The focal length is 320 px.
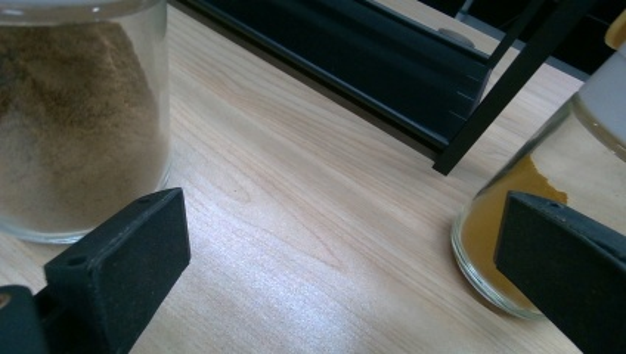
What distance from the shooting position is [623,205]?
7.0 cm

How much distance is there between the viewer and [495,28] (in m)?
1.479

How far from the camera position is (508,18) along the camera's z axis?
1.445 metres
